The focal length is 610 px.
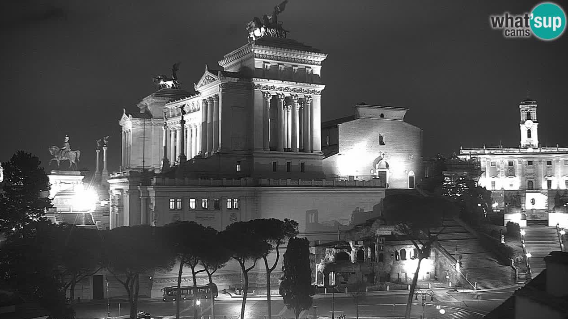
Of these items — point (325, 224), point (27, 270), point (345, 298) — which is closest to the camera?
point (27, 270)

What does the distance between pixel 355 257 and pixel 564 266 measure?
54512 mm

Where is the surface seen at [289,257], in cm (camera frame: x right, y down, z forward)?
(50, 875, 5424)

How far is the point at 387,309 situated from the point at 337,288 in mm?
9193

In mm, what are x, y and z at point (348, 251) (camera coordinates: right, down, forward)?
(7591, 10800, 71185)

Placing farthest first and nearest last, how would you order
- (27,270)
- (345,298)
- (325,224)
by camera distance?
1. (325,224)
2. (345,298)
3. (27,270)

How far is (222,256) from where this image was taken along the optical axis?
5458cm

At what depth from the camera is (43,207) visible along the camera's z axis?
65102 millimetres

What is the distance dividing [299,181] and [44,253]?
35.9m

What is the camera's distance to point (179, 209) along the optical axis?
69.9 meters

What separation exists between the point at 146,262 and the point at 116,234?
5300 millimetres

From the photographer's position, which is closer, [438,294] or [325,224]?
[438,294]

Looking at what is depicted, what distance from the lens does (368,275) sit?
70184mm

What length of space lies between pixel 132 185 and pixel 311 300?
32.0m

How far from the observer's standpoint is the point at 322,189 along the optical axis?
7894cm

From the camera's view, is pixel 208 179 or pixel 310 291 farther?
pixel 208 179

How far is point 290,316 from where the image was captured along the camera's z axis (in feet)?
188

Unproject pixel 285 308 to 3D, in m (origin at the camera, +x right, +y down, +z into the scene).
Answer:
(0.11, 14.78, 59.86)

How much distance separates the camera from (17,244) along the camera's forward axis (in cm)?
5020

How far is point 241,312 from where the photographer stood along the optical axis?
50643 mm

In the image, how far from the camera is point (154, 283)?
66.2m

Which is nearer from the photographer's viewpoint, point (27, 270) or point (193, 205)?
point (27, 270)

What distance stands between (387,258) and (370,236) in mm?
4442
